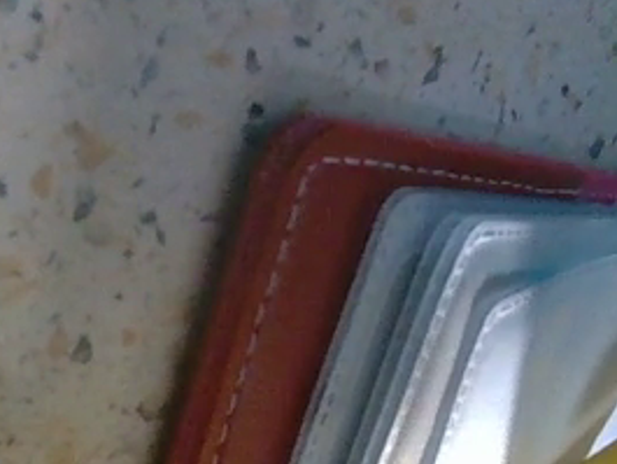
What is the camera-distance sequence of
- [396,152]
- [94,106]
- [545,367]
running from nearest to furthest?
1. [94,106]
2. [396,152]
3. [545,367]

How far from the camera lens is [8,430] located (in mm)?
67

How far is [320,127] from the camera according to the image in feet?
0.247

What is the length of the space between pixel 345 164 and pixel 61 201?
26 millimetres

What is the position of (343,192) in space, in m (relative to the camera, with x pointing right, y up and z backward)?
(0.003, 0.003, -0.079)

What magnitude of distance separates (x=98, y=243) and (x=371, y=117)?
0.102 ft

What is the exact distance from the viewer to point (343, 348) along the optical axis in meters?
0.085

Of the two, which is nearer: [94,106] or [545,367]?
[94,106]

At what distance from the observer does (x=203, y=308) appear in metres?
0.079

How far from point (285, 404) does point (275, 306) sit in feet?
0.038

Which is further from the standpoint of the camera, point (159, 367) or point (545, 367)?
point (545, 367)

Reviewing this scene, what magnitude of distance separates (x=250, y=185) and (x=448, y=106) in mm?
29

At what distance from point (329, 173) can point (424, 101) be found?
0.065 feet

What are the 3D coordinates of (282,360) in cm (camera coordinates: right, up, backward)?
(-0.2, -1.2, -8.1)

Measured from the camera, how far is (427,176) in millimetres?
88

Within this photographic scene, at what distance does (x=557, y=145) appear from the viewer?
0.391 feet

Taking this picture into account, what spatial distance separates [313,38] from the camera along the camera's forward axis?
0.076m

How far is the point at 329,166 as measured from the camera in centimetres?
7.6

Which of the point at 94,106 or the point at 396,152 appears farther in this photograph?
the point at 396,152

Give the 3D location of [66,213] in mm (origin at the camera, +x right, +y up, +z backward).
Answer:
(-17, 1, -64)

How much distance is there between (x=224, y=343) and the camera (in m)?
0.077

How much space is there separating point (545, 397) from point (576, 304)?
14 millimetres

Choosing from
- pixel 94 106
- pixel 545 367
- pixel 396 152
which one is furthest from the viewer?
pixel 545 367
